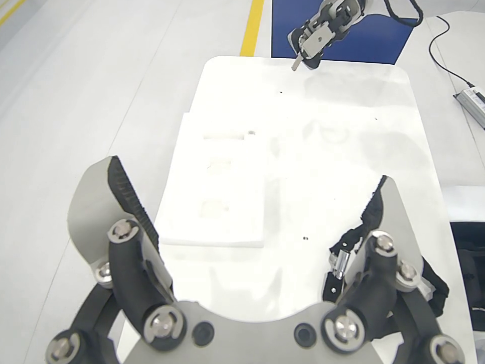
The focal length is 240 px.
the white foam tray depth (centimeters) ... 48.8
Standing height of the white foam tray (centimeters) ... 3.9
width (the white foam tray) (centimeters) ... 19.8
